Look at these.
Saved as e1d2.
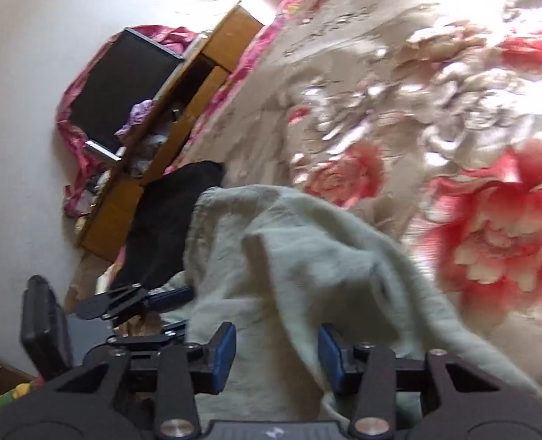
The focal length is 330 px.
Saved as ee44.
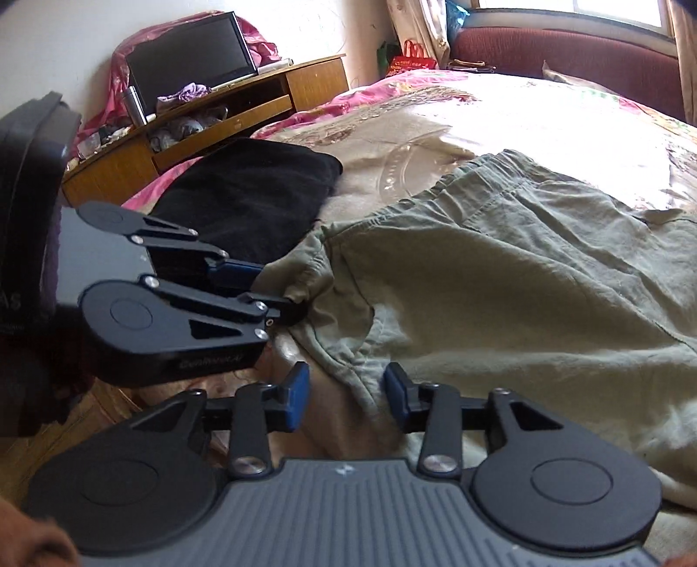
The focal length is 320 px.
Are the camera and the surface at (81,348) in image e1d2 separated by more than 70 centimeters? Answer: No
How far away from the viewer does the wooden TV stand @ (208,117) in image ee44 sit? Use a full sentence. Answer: The depth of the wooden TV stand @ (208,117) in image ee44 is 109.0 centimeters.
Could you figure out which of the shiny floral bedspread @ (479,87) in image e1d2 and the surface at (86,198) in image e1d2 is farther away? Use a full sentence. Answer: Of the shiny floral bedspread @ (479,87) in image e1d2 and the surface at (86,198) in image e1d2, the camera is farther from the surface at (86,198) in image e1d2.
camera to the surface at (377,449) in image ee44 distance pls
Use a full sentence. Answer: The depth at the surface at (377,449) in image ee44 is 12.7 centimeters.
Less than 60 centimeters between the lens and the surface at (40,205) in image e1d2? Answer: No
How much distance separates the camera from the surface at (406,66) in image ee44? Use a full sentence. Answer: Relative to the camera, the surface at (406,66) in image ee44 sits at a depth of 182.2 centimeters.
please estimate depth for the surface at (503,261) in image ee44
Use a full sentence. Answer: The distance from the camera to the surface at (503,261) in image ee44 comes out to 15.9 centimeters.
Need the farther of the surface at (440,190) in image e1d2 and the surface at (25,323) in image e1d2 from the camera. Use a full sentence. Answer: As for the surface at (440,190) in image e1d2 and the surface at (25,323) in image e1d2, the farther away is the surface at (25,323) in image e1d2.
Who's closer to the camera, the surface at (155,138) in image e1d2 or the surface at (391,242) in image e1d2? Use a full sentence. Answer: Between the surface at (391,242) in image e1d2 and the surface at (155,138) in image e1d2, the nearer to the camera turns out to be the surface at (391,242) in image e1d2.
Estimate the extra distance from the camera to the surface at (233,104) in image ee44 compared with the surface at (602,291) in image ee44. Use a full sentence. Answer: The additional distance from the camera to the surface at (233,104) in image ee44, beyond the surface at (602,291) in image ee44, is 103.2 centimeters.
